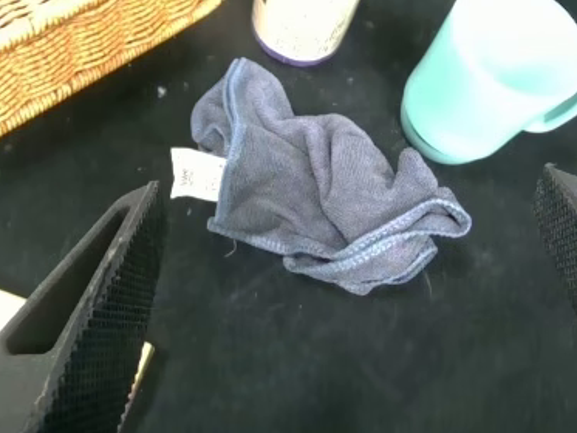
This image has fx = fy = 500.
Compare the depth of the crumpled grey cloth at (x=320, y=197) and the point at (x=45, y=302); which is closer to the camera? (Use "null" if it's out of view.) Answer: The point at (x=45, y=302).
